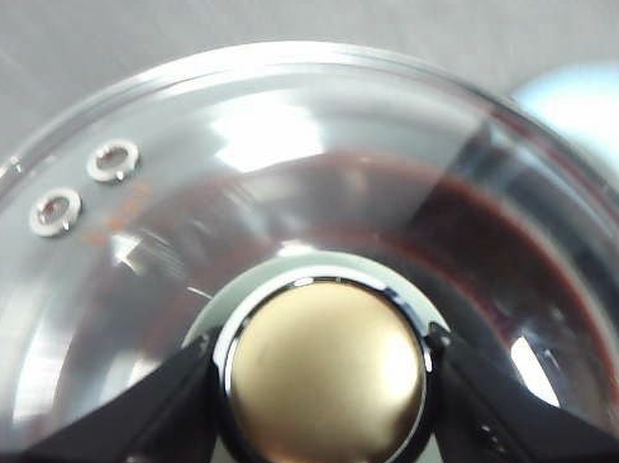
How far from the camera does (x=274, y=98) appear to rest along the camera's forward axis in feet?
0.596

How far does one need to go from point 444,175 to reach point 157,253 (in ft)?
0.297

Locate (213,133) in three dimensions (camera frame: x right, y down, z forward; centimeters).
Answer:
(-3.0, -3.1, 17.9)

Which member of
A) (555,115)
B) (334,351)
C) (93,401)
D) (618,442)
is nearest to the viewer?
(618,442)

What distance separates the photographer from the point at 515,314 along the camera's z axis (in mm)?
169

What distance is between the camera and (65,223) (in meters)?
0.170

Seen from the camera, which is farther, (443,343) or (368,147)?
(368,147)

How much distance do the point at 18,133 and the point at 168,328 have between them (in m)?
0.317

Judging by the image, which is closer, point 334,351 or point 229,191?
point 334,351

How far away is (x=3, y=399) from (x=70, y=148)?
73mm

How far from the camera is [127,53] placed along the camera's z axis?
44.8 centimetres

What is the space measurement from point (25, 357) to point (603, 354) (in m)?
0.159

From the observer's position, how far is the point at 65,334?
0.164 m

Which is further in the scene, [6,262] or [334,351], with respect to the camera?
[6,262]

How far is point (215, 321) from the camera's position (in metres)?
0.128

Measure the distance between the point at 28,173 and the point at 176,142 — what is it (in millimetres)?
43

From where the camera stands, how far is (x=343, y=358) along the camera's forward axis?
0.347 ft

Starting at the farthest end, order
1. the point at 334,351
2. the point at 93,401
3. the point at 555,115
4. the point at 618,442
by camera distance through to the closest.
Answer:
the point at 555,115, the point at 93,401, the point at 334,351, the point at 618,442

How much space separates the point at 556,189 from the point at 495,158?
0.065 ft

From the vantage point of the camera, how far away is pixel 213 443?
114 millimetres

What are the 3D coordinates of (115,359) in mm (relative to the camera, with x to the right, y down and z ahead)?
(-55, 37, 166)

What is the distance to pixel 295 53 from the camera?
0.185 metres

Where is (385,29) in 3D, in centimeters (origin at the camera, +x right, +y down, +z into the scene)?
(6.0, -16.0, 45.2)
